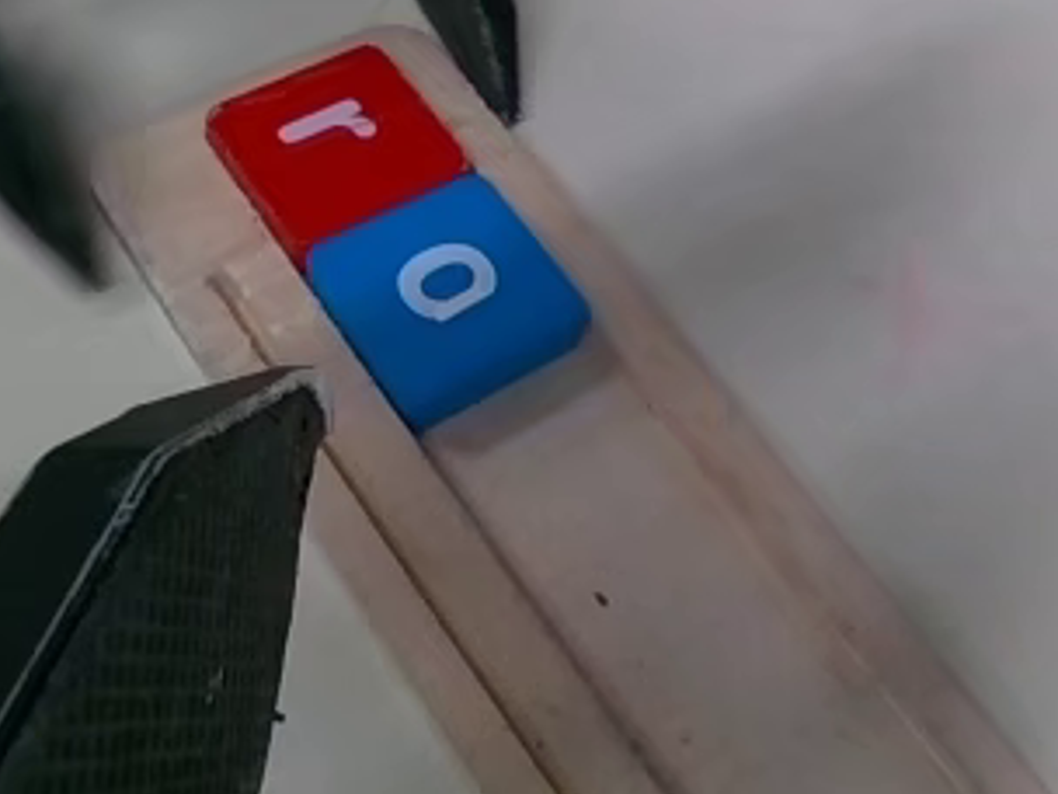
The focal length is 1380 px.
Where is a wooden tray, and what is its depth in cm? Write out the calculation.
Location: (739, 767)
Edge pixels: (414, 678), (763, 442)
Span in the image = √((763 − 414)² + (678 − 442)²) = 421 px
Physical span ≈ 6.2 cm
Depth = focal length × physical span ÷ span in the image = 1380 × 6.2 ÷ 421 = 20.3 cm
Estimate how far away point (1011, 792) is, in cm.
18.8
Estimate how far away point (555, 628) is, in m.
0.197
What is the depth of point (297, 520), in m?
0.100
